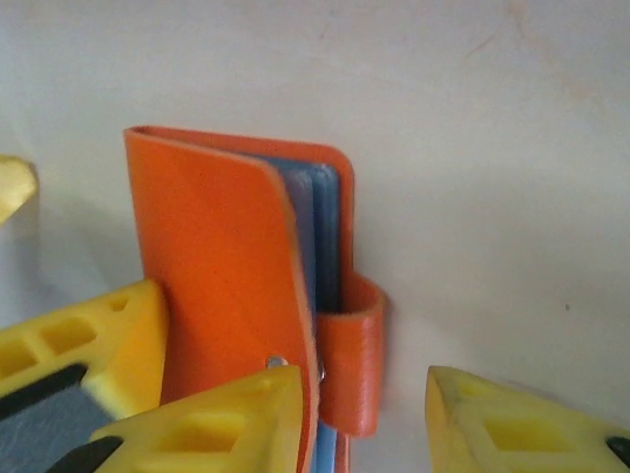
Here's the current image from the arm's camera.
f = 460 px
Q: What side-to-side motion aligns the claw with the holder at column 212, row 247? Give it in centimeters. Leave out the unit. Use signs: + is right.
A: -3.7
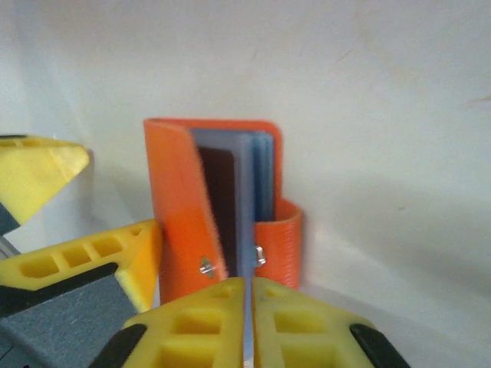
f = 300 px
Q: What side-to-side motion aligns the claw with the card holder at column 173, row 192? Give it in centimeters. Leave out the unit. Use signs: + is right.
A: -3.3
